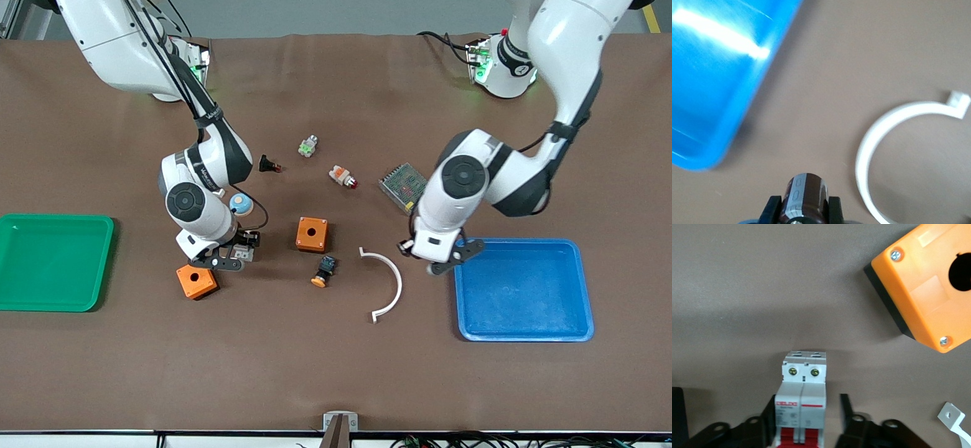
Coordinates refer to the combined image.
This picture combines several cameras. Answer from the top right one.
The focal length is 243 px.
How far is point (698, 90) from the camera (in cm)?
27.8
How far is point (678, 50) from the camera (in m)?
0.272
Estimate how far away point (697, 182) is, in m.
0.295
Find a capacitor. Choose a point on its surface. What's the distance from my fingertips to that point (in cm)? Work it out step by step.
Where the fingertips would meet: pixel (804, 219), depth ≈ 16.4 cm
Capacitor: pixel (802, 211), depth ≈ 12.5 cm
Ahead = object depth − fingertip depth = 12.5 − 16.4 = -3.9 cm
Right of the fingertips ≈ 0.1 cm
Down from the fingertips ≈ -1.9 cm
Distance = √(ahead² + right² + down²) = √((-3.9)² + 0.1² + (-1.9)²) = 4.3 cm
